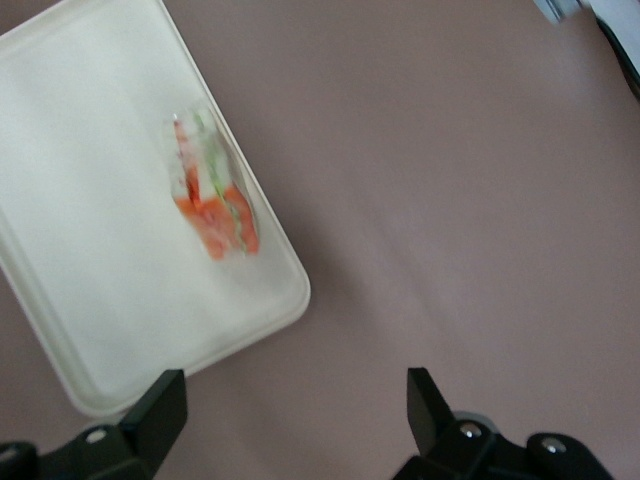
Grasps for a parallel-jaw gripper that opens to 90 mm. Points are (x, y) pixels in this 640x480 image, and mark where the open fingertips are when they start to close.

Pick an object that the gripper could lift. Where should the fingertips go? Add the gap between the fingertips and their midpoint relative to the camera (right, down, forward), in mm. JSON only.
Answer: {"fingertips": [[164, 171], [250, 177]], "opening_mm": 70, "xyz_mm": [-93, -52, 304]}

